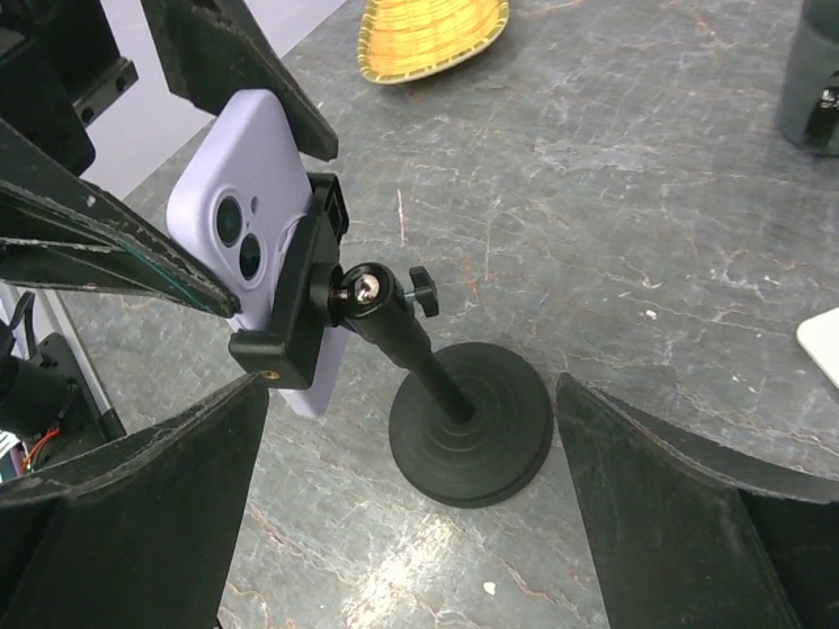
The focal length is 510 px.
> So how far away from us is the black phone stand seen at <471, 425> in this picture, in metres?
Approx. 0.334 m
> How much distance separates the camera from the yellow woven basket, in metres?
Approx. 0.588 m
